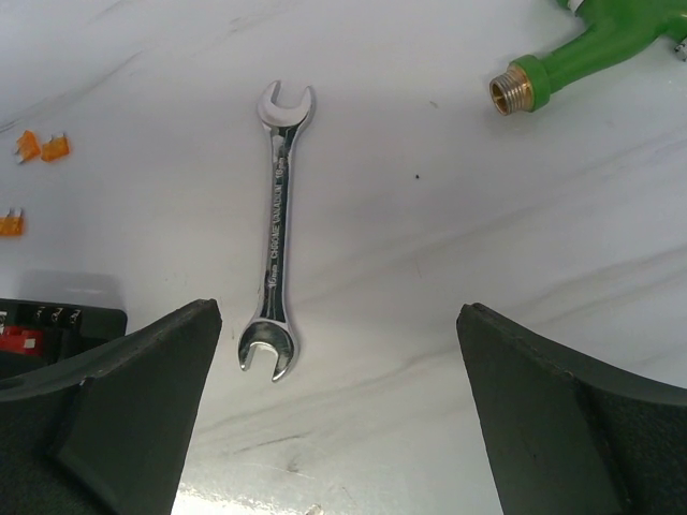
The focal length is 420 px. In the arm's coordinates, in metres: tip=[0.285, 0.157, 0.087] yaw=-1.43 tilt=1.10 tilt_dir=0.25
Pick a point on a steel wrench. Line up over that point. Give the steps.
Steel wrench: pixel (268, 332)
Going straight down, the gripper lands at: (366, 324)
Offset right in the picture: about -0.052 m
Offset up in the picture: about -0.004 m
Picture right, in the arm's axes = (cos(yaw), sin(yaw)) = (cos(-1.43), sin(-1.43)) = (0.140, -0.990)
Picture up, in the arm's axes = (-sin(yaw), cos(yaw)) = (0.990, 0.140)
Move = offset right * picture right + offset up * picture up = -0.052 * (0.140, -0.990) + (-0.004) * (0.990, 0.140) = (-0.011, 0.051) m
New position = tip + move = (0.285, 0.157) + (-0.011, 0.051) = (0.274, 0.208) m
Distance to move = sqrt((-0.011)^2 + 0.051^2) = 0.052 m
Lined up to begin with (within 0.02 m)? 0.052 >= 0.02, so no
